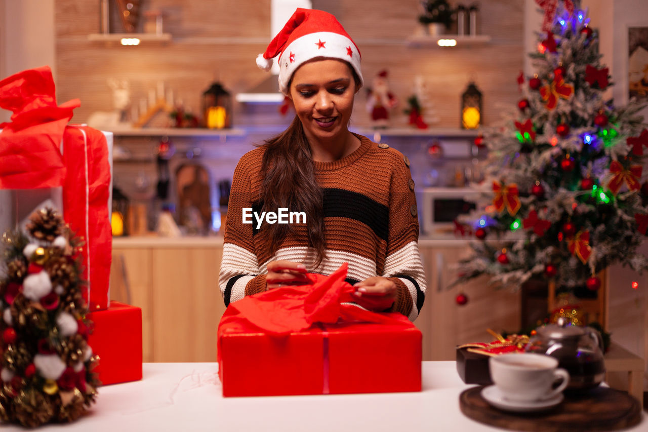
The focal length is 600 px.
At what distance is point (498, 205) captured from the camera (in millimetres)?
2645

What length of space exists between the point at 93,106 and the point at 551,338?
135 inches

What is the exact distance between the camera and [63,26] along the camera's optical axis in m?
3.65

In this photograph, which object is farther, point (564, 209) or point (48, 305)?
point (564, 209)

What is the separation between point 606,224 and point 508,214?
393mm

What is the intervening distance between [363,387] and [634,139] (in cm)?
196

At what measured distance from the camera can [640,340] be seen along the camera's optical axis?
2729 millimetres

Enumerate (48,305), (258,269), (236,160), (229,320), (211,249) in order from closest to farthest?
(48,305) < (229,320) < (258,269) < (211,249) < (236,160)

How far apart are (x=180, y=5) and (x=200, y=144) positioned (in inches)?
33.1

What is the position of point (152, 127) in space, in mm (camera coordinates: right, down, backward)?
(-1053, -543, -3699)

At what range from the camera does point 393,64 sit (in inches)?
145

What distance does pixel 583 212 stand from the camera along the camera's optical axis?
246 cm

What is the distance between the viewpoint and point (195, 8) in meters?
3.66

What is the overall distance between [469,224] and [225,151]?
5.34 feet

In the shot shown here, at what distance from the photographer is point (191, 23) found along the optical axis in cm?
366

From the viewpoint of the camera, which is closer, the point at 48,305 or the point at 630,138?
the point at 48,305

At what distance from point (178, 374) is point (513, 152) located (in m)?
2.02

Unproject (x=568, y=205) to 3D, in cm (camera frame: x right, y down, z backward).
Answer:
(100, -4, -246)

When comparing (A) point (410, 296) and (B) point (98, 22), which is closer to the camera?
(A) point (410, 296)

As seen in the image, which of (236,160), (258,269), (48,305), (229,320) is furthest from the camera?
(236,160)

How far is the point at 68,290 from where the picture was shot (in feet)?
2.65

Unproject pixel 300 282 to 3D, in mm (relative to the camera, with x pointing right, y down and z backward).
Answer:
(-39, 112, -1023)

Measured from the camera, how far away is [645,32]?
9.09 feet
